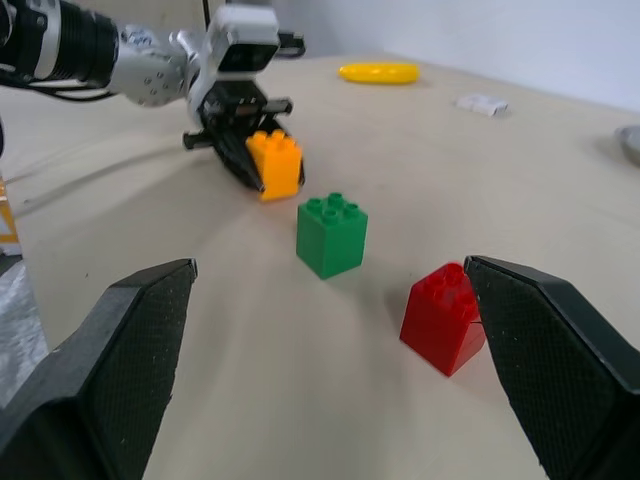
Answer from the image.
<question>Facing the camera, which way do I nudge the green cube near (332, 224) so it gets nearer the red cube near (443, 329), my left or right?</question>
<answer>left</answer>
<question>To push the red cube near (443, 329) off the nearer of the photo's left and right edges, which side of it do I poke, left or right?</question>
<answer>left</answer>
